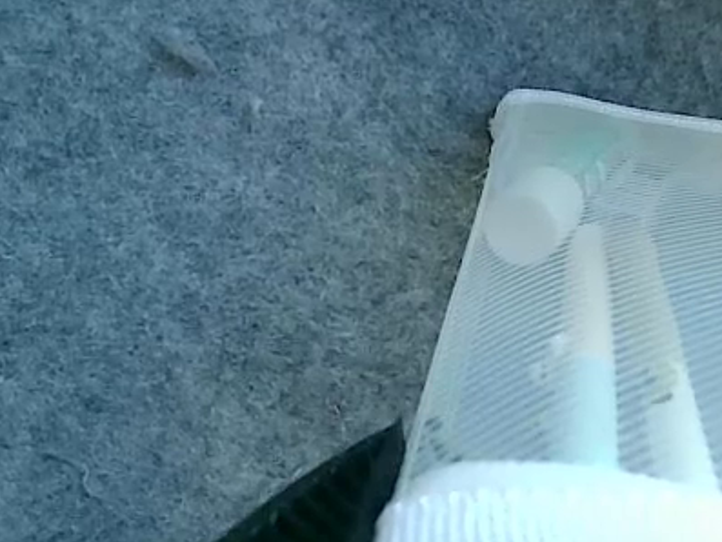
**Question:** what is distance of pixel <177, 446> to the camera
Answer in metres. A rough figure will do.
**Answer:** 0.27

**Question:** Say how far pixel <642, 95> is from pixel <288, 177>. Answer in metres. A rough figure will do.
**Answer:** 0.12

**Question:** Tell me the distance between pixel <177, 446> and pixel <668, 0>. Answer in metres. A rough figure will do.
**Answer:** 0.22

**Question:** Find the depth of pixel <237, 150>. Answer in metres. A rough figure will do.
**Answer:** 0.27

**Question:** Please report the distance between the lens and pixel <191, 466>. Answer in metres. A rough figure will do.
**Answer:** 0.27

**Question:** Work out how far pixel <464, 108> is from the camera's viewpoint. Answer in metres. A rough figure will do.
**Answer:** 0.28

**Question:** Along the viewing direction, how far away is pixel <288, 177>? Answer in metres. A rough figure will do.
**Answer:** 0.27

